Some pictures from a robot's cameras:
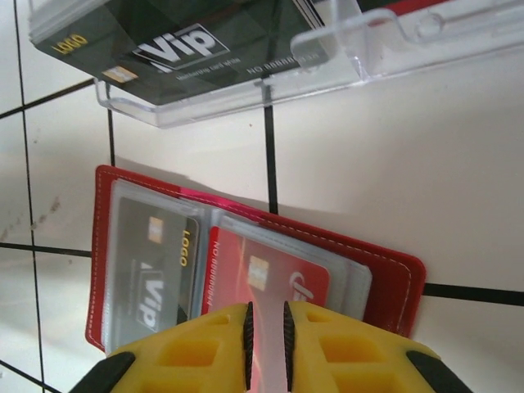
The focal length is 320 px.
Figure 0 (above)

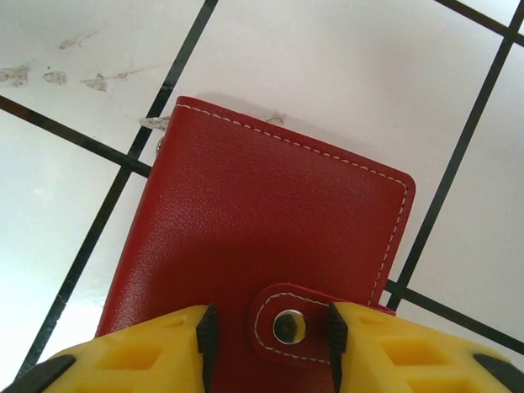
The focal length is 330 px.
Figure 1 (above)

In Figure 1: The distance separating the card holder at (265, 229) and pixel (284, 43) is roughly 64 millimetres.
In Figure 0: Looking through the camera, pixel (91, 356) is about 198 millimetres away.
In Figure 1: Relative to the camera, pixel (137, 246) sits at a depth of 94 millimetres.
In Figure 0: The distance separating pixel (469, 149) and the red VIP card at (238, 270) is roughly 85 millimetres.
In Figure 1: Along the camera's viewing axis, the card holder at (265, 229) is 96 millimetres out.
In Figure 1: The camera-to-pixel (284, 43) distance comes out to 113 millimetres.
